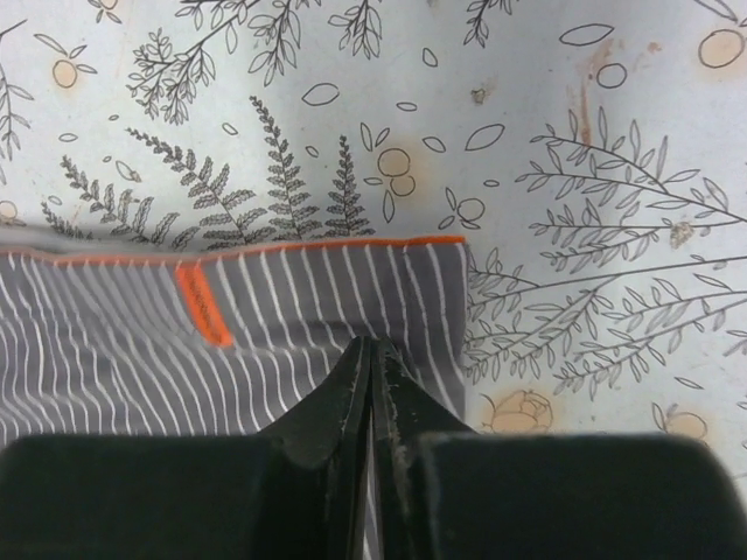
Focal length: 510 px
- the grey striped underwear seen at (36,343) offset from the gripper tips along pointing direction: 21 millimeters
- sideways alignment to the grey striped underwear seen at (36,343): left 125 millimeters
